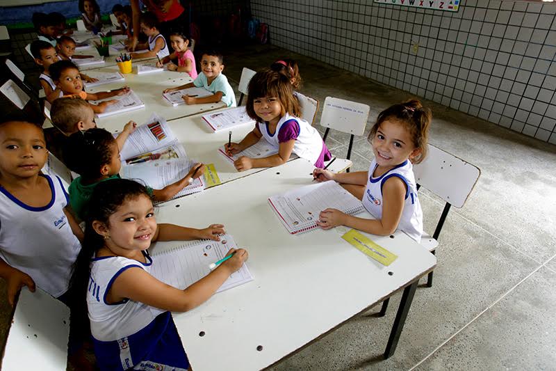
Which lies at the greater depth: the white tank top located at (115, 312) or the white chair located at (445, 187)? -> the white chair
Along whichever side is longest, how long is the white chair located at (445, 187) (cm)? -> 68.1 cm
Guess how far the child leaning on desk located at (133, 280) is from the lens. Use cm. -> 101.0 cm
